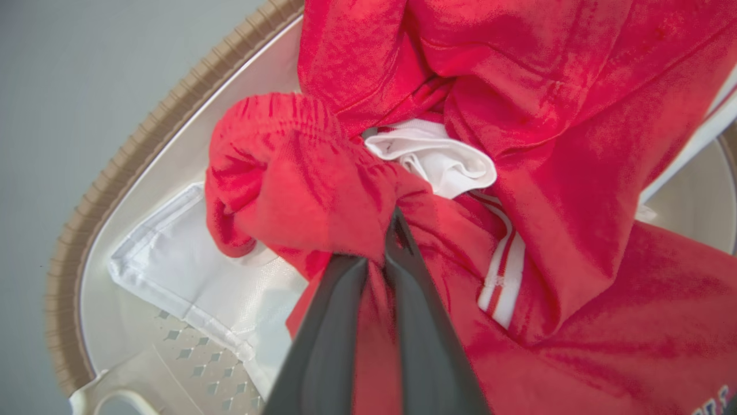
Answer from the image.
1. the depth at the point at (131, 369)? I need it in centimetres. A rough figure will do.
Approximately 13 centimetres.
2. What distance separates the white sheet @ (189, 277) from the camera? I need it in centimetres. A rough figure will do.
It's 16 centimetres away.
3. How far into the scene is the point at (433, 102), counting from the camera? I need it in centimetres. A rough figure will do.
The depth is 15 centimetres.
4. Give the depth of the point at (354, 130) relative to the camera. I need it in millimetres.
It's roughly 146 millimetres from the lens.
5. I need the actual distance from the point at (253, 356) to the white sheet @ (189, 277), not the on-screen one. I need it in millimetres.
About 74 millimetres.
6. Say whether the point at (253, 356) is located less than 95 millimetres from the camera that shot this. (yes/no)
no
